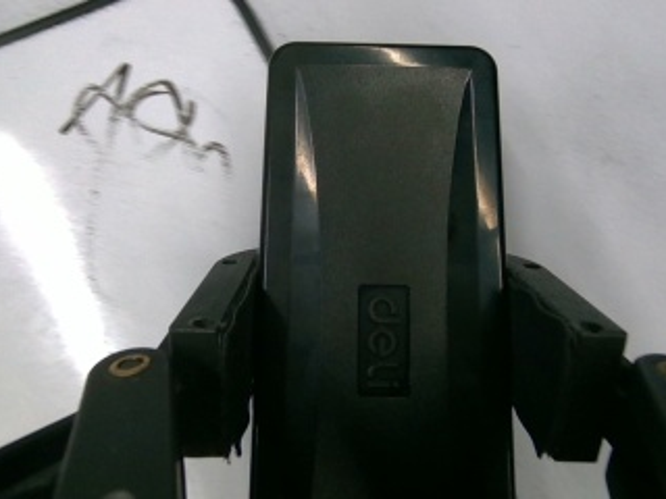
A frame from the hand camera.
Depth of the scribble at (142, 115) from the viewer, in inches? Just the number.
4.8
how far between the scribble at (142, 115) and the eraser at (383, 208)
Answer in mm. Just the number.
78
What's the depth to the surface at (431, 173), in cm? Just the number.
8.1
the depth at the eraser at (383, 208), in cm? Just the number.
8.0
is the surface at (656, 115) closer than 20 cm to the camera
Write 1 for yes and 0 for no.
1
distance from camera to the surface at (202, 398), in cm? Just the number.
6.4
